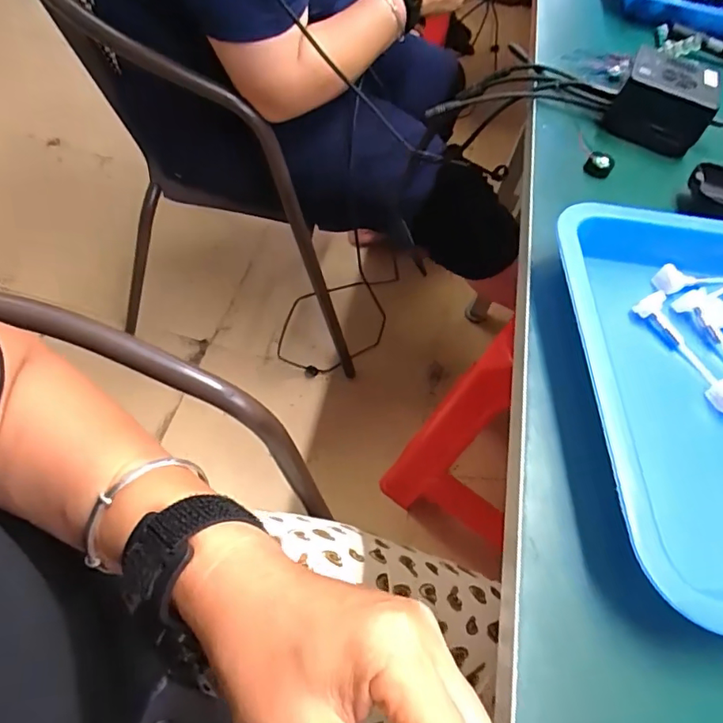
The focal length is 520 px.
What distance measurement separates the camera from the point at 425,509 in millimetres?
919

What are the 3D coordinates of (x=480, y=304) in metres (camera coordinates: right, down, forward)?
(0.299, -0.144, 1.310)

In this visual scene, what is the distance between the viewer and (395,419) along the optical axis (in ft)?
3.452

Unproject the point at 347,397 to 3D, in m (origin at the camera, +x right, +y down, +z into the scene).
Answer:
(-0.030, 0.077, 1.122)

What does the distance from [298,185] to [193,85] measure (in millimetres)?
224

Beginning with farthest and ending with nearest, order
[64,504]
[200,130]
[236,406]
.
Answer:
[200,130] > [236,406] > [64,504]

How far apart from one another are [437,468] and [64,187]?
1.520 metres

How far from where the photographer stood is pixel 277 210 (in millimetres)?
879

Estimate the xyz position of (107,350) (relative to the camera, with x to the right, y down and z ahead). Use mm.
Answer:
(-195, -8, 401)

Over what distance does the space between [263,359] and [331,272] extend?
341 millimetres

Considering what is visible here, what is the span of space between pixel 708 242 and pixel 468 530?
0.632 metres

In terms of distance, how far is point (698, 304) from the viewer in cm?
33.8

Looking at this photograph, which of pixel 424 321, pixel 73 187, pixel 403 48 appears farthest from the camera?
pixel 73 187

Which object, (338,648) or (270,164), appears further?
(270,164)

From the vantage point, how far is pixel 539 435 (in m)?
0.284

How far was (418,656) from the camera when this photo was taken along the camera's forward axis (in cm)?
17.0

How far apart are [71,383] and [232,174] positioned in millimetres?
618

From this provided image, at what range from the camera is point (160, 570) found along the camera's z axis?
0.212 metres

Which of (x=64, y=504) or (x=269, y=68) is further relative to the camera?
(x=269, y=68)

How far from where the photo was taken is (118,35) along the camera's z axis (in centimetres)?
63.0

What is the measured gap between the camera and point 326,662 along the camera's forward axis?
0.170 m

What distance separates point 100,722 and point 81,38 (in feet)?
2.795

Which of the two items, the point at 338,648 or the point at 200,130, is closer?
the point at 338,648
